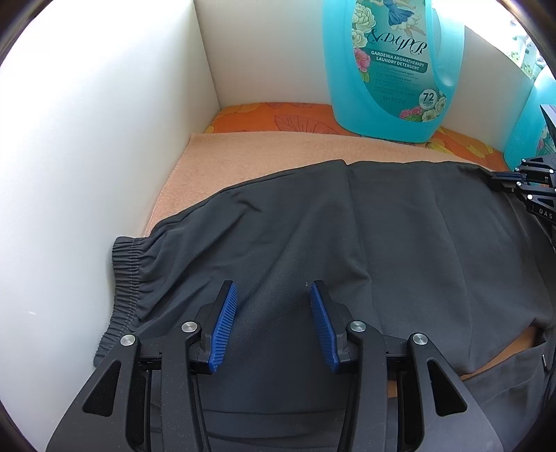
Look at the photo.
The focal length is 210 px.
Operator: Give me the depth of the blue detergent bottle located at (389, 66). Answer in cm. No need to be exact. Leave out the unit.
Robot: 13
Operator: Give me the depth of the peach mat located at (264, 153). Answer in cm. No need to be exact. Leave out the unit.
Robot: 19
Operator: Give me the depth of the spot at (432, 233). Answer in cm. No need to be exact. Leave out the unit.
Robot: 13
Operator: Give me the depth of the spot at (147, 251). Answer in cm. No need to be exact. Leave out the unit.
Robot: 13
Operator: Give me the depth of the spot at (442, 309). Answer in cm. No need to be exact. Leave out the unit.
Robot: 10
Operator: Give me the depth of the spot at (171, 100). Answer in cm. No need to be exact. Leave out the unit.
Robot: 19
